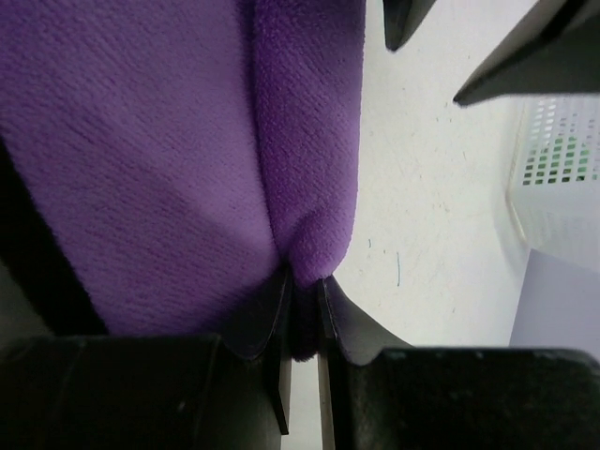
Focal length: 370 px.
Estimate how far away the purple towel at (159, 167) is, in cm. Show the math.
Physical size ~ 9.6 cm
Edges: (15, 167), (356, 167)
Apparent size = 356 - 15 = 341 px
Distance = focal length * physical size / apparent size = 370 * 9.6 / 341 = 10.4 cm
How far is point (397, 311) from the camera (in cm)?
25.4
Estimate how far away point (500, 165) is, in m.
0.422
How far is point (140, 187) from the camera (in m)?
0.094
